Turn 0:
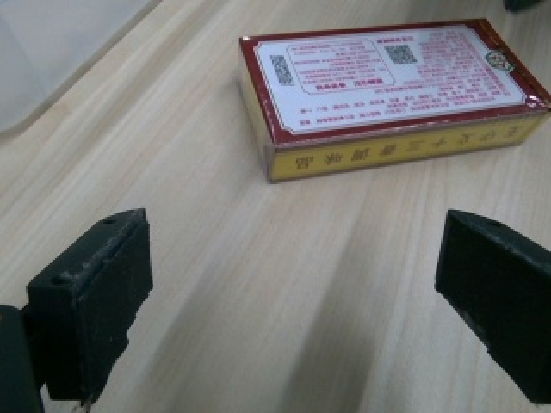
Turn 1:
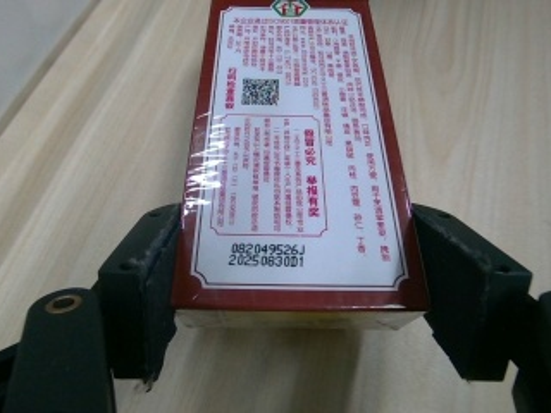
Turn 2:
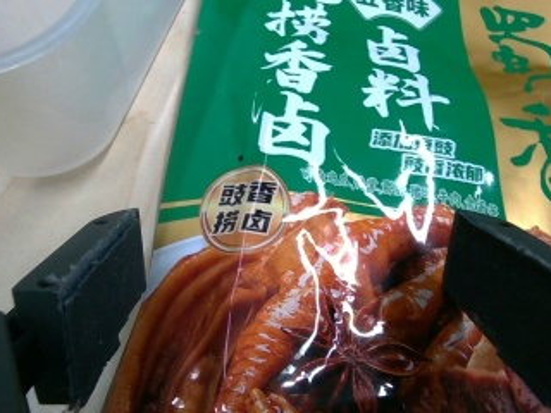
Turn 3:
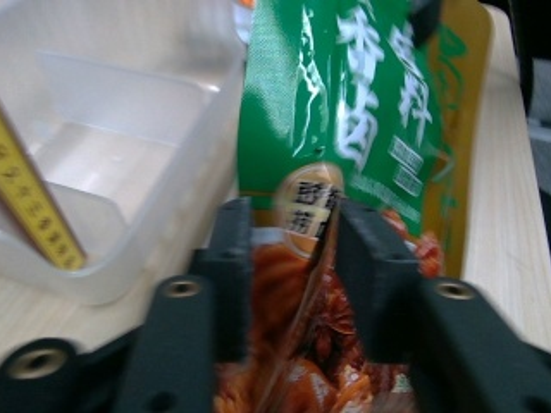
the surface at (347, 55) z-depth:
14 cm
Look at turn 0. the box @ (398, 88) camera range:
15 cm
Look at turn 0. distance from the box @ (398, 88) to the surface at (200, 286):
11 cm
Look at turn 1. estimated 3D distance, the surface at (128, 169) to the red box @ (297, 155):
8 cm
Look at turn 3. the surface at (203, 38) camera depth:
31 cm
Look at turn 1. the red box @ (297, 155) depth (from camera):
9 cm
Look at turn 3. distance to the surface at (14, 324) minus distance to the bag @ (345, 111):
6 cm
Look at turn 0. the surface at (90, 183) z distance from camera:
14 cm
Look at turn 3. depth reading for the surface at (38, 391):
5 cm
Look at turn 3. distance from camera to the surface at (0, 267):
19 cm
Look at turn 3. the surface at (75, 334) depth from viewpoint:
20 cm
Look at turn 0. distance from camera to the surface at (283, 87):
14 cm
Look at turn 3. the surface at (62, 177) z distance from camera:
27 cm
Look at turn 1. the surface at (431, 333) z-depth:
12 cm
